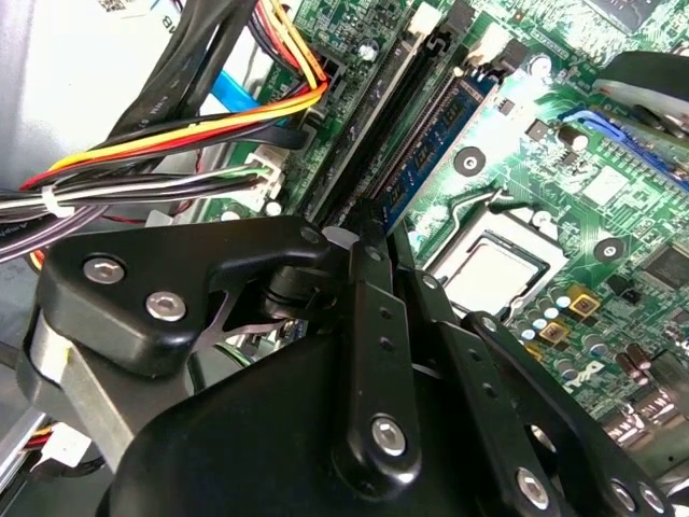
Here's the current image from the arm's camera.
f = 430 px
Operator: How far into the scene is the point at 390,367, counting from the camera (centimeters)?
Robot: 7.9cm.
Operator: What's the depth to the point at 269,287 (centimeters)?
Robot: 11.2cm.
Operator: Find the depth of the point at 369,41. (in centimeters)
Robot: 14.2cm.
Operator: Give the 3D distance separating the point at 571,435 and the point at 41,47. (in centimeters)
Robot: 21.9cm.
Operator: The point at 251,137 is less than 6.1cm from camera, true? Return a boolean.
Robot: False
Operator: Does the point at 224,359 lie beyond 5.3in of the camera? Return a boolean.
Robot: True
